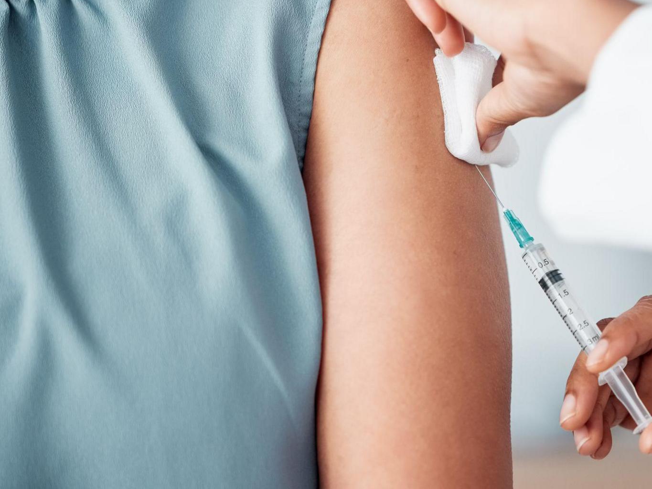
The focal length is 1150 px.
[request] Is the camera closer to the syringe at (572, 313) than to pixel (637, 115)? Answer in JSON.
[reply] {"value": false}
[request] closer to camera: pixel (585, 2) or pixel (453, 286)? Answer in JSON.
[reply] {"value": "pixel (585, 2)"}
[request] Tell me how far into the scene the white gauze pad at (465, 101) sits, measured from the camera. Measure in millimeters. Answer in JSON.
[reply] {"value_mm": 491}
[request] How far is pixel (143, 208) from where the picture was taken in millimeters? Answer in JSON.
[reply] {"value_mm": 473}
